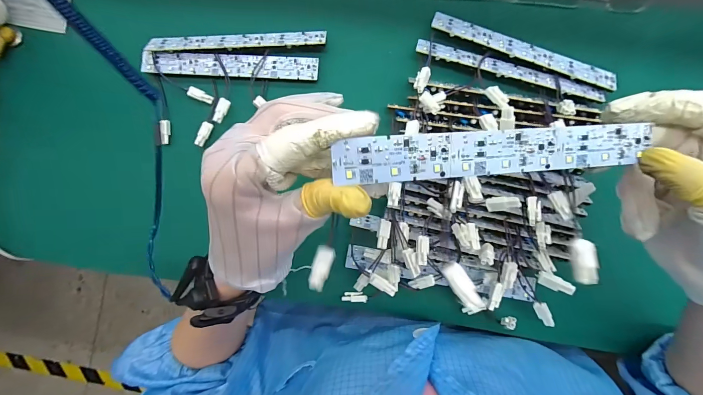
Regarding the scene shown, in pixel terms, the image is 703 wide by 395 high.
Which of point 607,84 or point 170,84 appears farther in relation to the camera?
point 170,84

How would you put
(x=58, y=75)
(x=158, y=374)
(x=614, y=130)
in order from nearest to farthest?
1. (x=614, y=130)
2. (x=158, y=374)
3. (x=58, y=75)

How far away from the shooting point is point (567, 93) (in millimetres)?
313

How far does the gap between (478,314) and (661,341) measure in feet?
0.56

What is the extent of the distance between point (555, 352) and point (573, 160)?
0.747ft

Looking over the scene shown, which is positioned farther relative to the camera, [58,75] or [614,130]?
[58,75]

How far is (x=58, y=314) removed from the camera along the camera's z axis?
1.11m

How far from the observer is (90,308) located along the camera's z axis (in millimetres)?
1158

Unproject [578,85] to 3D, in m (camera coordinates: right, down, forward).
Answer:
(0.230, -0.114, 0.313)

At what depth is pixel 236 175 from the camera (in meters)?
0.15

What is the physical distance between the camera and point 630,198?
0.20 m

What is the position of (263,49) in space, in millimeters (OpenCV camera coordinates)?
(-95, -159, 332)

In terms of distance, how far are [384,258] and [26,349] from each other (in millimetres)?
1667

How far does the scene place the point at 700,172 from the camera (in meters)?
0.16

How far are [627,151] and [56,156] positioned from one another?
0.64 metres

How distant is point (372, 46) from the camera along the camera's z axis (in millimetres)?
336

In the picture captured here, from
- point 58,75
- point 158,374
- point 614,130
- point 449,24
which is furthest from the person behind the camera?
point 58,75

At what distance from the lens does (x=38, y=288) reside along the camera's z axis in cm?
105.5

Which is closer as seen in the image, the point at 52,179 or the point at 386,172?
the point at 386,172

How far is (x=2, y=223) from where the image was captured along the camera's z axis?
1.190 feet

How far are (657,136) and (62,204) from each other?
0.68 meters

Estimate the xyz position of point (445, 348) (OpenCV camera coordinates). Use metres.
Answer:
(0.079, 0.128, 0.260)

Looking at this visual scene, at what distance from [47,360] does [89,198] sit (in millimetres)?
1146
